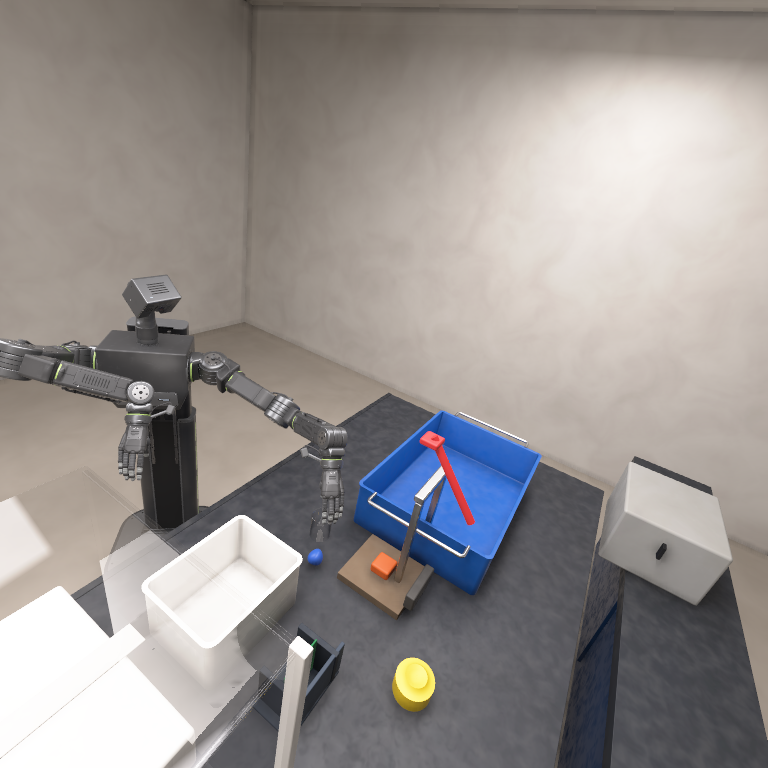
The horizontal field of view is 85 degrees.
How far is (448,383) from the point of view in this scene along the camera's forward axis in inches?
151.58

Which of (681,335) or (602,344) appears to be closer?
(681,335)

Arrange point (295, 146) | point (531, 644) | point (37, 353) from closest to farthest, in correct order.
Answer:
point (37, 353) → point (531, 644) → point (295, 146)

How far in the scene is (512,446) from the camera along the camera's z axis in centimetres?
183.8

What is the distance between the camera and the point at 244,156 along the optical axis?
419.9 cm

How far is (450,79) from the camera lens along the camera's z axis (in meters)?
3.057

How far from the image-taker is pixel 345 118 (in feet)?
11.726

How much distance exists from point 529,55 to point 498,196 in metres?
0.864

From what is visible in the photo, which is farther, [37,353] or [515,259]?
[515,259]

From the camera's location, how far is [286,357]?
172.73 inches

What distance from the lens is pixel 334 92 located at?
3.553 m

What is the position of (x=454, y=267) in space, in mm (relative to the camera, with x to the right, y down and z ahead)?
(592, -978, 3480)

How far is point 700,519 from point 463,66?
126.09 inches

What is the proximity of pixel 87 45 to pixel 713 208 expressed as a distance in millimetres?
4256

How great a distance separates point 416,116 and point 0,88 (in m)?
2.746

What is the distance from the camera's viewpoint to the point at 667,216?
2.651 metres

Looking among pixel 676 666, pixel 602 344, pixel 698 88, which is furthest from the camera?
pixel 602 344

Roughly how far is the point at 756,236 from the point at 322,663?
318.5cm

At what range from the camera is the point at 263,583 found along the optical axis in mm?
1220

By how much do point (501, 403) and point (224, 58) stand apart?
390.9 cm

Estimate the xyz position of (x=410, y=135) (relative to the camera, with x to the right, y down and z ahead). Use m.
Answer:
(0.213, -1.999, 3.333)

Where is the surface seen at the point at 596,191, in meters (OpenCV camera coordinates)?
(1.439, -1.303, 2.805)

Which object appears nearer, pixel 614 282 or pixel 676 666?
pixel 676 666
